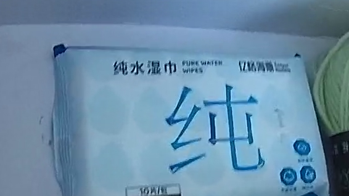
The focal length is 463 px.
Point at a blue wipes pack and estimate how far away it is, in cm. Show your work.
Pixel: (179, 142)
Endpoints: (54, 147), (315, 118)
Apparent size = sqrt((315 - 54)^2 + (147 - 118)^2) = 263 px
Real size ≈ 11.4 cm
Depth = focal length * real size / apparent size = 463 * 11.4 / 263 = 20.1 cm
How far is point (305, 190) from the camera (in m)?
0.19
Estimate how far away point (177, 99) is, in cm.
18.9
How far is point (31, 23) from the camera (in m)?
0.19
